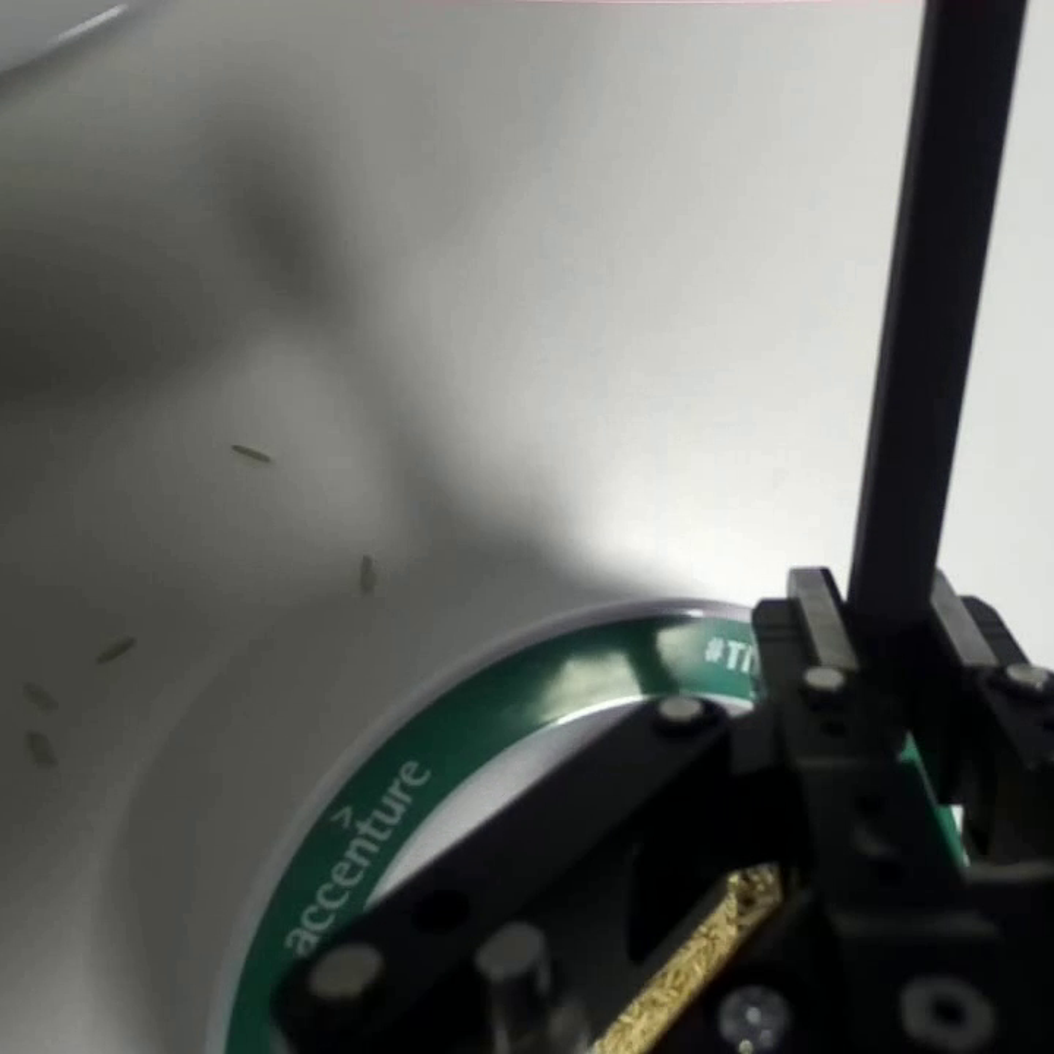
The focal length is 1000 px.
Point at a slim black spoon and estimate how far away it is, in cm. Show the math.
Pixel: (934, 294)
Edges: (884, 308), (975, 322)
Size in the image = √((975 − 884)² + (322 − 308)²) = 92 px
Physical size ≈ 1.2 cm
Distance from the camera = focal length × physical size / size in the image = 1000 × 1.2 / 92 = 13.0 cm
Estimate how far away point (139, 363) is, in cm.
20.4
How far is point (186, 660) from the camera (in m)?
0.210
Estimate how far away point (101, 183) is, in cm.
19.9
